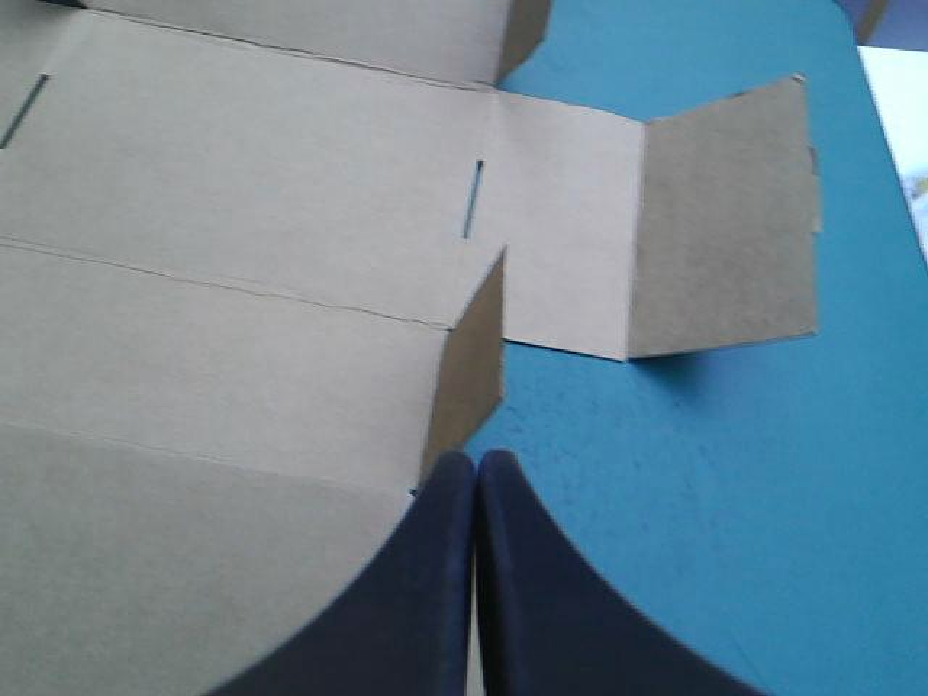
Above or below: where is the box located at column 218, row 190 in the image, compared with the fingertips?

above

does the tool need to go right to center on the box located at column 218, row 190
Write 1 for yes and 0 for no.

0

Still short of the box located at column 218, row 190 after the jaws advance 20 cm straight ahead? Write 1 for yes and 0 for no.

1

